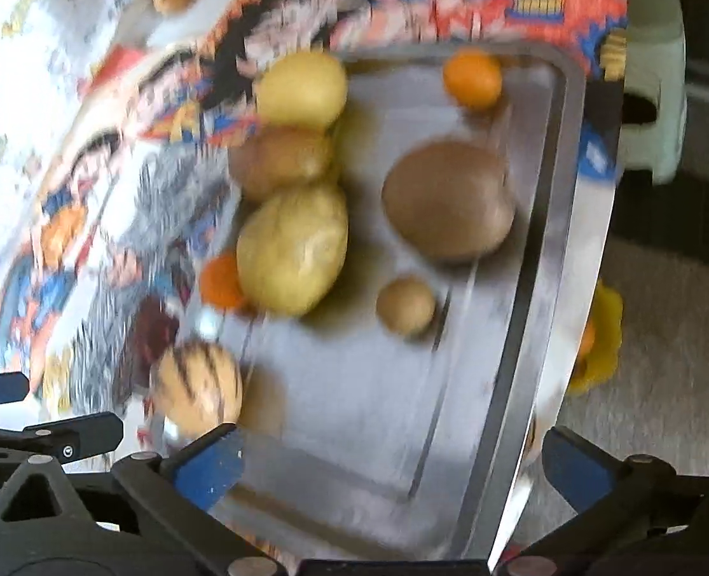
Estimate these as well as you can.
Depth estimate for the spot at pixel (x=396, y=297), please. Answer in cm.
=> 21.2 centimeters
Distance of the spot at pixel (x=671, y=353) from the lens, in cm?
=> 68.3 centimeters
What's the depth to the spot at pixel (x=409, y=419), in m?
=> 0.213 meters
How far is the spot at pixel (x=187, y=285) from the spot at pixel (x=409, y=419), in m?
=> 0.166 meters
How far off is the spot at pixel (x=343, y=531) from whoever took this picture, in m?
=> 0.203 meters
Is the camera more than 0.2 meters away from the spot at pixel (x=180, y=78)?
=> Yes
